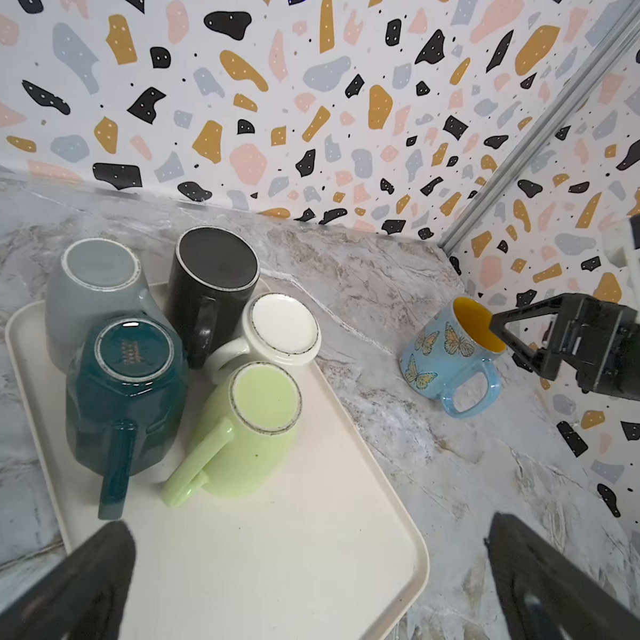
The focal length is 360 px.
If the gripper traveled in a straight line from the camera to each object, which trip would be shorter, the black mug at x=215, y=268 or the dark teal mug at x=129, y=369?
A: the black mug B: the dark teal mug
B
From the camera's angle, does the butterfly mug at x=456, y=348 head right if it's pushed at the light green mug at x=243, y=434?
A: no B: yes
A
Is it untrue that the dark teal mug at x=129, y=369 is not right of the butterfly mug at x=456, y=348?
A: no B: yes
A
For a loop over y counting down from height-1 in top-left-origin pixel coordinates, which is reached first, the light green mug at x=243, y=434 or the black mug at x=215, y=268?
A: the light green mug B: the black mug
A
If a robot misplaced the dark teal mug at x=129, y=369 onto the light green mug at x=243, y=434's location, which direction in the image fixes it, left or right?
A: left B: right
A
